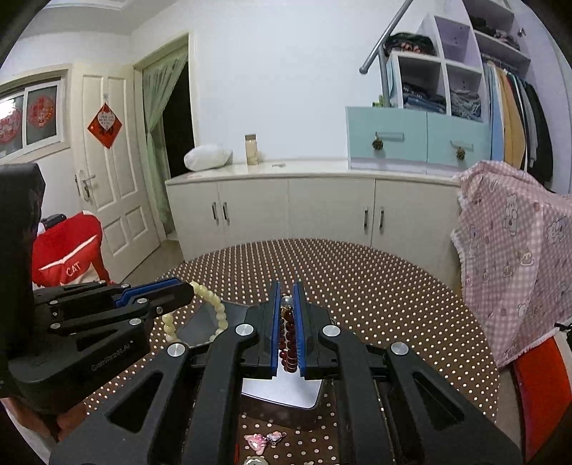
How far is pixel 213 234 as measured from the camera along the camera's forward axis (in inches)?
47.59

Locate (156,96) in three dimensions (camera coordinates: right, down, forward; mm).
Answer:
(-1275, -1357, 1606)

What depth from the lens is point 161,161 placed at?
2.146 metres

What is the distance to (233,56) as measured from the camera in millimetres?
1154

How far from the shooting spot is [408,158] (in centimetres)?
83.8

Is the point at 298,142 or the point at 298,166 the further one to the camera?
the point at 298,142

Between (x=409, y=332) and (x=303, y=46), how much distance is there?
1.514 m

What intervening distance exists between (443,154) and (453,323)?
2.866ft

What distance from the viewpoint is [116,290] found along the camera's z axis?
0.404 ft

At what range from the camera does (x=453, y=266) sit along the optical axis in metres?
0.851

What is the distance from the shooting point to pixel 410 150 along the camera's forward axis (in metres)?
0.817

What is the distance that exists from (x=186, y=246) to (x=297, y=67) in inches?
53.20

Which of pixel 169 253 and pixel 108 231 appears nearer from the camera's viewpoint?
pixel 108 231

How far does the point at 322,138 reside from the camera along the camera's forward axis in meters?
1.255

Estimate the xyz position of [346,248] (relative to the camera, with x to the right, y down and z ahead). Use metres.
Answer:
(0.125, 0.030, 0.441)

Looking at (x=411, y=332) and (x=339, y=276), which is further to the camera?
(x=339, y=276)

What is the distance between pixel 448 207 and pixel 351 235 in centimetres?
47.3

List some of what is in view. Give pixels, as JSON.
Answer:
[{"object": "cream bracelet", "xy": [210, 314]}, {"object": "dark red bead bracelet", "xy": [289, 339]}]
